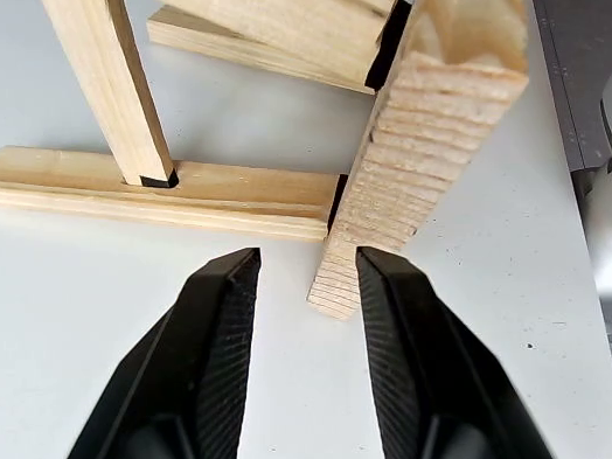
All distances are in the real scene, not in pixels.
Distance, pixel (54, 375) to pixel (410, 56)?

approx 0.193 m

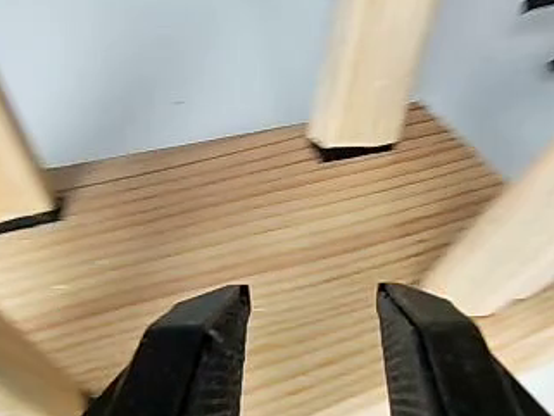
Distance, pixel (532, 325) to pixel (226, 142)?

approx 0.140 m

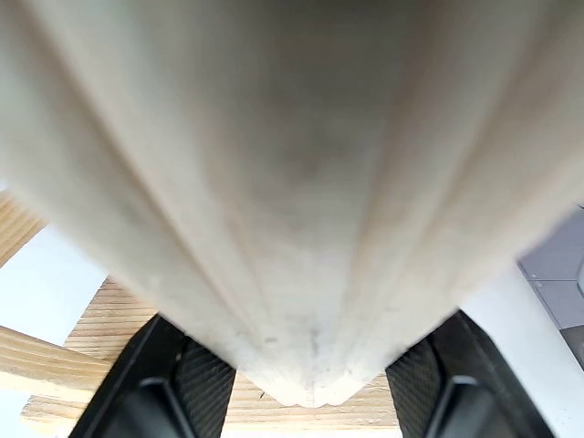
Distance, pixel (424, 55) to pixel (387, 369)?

approx 0.073 m

